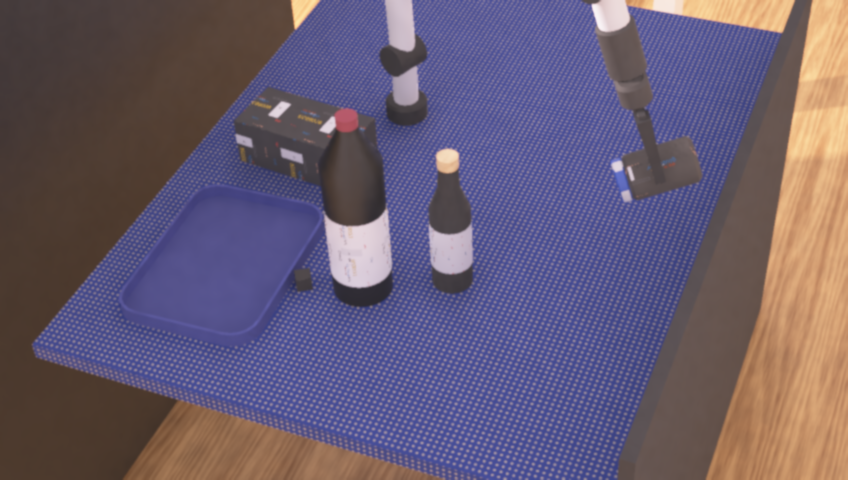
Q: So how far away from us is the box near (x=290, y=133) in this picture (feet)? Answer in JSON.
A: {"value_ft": 7.1}
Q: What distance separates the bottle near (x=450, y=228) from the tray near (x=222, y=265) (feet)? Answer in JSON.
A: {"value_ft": 1.2}
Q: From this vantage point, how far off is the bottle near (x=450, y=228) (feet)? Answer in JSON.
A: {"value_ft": 6.3}
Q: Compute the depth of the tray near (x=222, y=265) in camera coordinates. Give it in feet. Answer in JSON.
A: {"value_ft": 6.7}
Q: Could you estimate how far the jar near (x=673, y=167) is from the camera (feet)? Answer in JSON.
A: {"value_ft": 6.2}
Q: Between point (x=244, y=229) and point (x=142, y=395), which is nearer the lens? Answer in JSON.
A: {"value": "point (x=244, y=229)"}
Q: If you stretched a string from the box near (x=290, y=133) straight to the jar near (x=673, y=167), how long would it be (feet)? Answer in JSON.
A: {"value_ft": 2.0}
